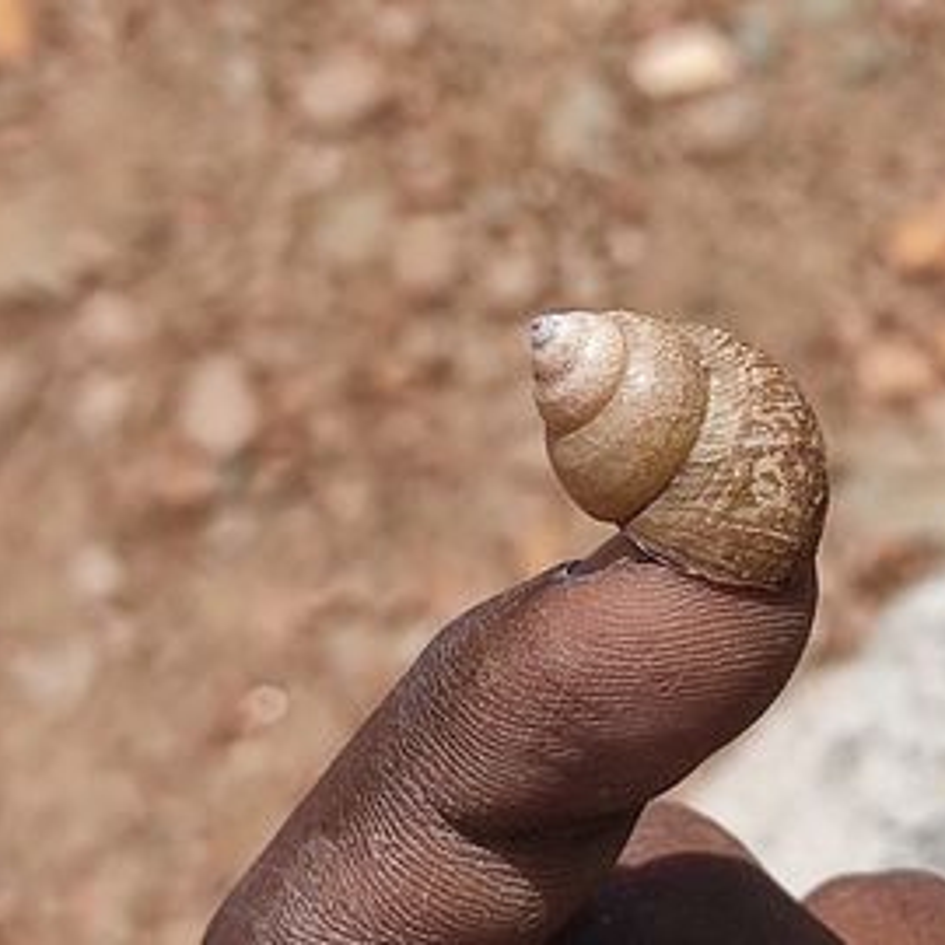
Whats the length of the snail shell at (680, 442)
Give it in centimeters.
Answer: 2 cm
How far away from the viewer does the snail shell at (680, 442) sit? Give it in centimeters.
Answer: 25 cm
